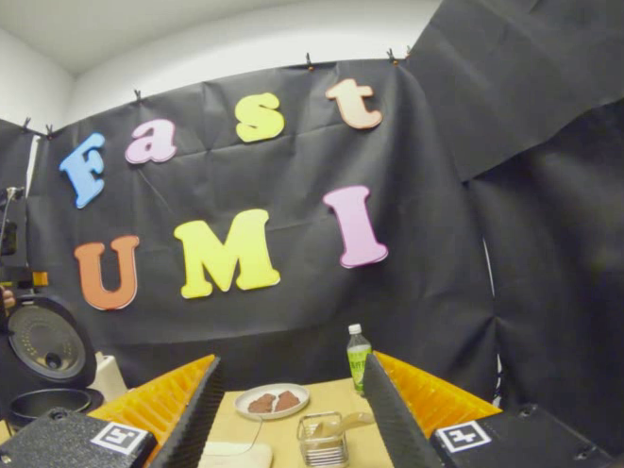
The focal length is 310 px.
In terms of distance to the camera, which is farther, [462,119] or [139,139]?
[139,139]

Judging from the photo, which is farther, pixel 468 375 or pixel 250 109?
pixel 250 109

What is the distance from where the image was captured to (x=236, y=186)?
1.06 m

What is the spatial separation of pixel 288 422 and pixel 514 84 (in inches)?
45.95

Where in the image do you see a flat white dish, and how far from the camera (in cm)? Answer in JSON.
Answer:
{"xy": [235, 464], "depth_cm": 36.5}

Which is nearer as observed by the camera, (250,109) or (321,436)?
(321,436)

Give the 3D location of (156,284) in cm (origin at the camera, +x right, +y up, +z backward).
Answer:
(-54.6, -20.2, -95.7)

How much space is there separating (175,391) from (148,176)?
3.745 feet

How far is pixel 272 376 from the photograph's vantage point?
914 mm

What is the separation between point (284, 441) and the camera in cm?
47.8

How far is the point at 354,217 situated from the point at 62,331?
91.2 centimetres

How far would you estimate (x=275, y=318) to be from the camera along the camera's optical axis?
95.5cm

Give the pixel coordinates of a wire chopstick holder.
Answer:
(324, 442)

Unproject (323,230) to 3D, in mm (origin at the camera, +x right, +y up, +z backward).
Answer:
(38, 12, -1012)

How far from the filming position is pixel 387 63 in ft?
3.78

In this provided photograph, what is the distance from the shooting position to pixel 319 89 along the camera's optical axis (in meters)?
1.14

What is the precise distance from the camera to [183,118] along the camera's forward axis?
1.09 m

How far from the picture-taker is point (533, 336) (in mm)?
733

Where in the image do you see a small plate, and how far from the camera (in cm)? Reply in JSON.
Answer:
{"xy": [272, 401], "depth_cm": 67.9}

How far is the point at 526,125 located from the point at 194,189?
44.38 inches
